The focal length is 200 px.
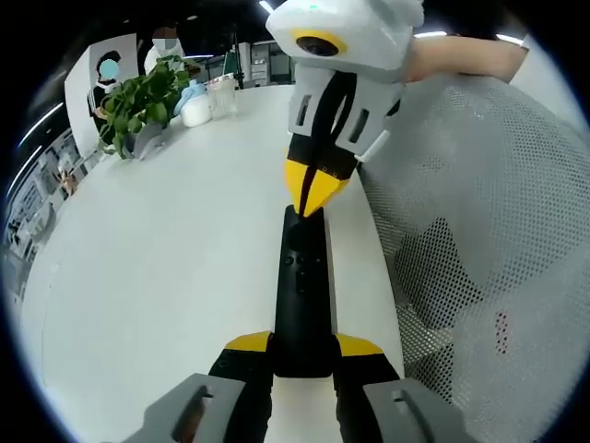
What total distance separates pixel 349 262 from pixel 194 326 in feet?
0.456

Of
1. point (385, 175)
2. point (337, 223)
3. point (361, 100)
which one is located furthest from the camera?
point (385, 175)

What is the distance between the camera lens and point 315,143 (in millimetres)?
135

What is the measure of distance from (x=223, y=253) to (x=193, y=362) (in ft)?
0.328

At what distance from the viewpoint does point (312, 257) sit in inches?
5.85

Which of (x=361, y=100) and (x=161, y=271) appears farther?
(x=161, y=271)

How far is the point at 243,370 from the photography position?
2.50 inches

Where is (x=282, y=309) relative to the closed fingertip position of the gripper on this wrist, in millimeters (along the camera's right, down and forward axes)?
(-13, -2, 3)

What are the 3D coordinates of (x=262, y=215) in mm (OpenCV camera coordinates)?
(-45, -24, 197)

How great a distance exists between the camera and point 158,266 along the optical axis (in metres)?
0.155

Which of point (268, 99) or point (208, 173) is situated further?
point (268, 99)

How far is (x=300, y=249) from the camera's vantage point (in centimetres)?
15.2

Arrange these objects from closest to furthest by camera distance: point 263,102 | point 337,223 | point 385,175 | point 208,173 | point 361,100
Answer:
point 361,100, point 337,223, point 385,175, point 208,173, point 263,102

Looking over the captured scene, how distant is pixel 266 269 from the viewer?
0.158 m

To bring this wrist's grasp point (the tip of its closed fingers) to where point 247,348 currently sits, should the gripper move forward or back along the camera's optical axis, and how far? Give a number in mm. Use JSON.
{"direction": "back", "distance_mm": 41}

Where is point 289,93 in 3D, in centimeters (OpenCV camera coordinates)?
(-7.5, -68.4, 73.0)

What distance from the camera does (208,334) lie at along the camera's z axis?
120 millimetres

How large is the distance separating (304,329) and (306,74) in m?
0.179

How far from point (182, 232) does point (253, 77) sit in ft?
20.184

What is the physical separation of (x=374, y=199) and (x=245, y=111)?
531 mm

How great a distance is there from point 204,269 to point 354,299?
0.428ft

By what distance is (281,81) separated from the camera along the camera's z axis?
4.489 metres

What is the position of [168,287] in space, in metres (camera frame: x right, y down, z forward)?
(-0.126, 0.044, 0.142)

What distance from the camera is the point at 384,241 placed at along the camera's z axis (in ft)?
0.690

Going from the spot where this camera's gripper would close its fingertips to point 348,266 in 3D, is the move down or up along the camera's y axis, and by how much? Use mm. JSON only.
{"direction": "up", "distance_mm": 27}

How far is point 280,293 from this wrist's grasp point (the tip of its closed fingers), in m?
0.023

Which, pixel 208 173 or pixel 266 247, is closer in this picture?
pixel 266 247
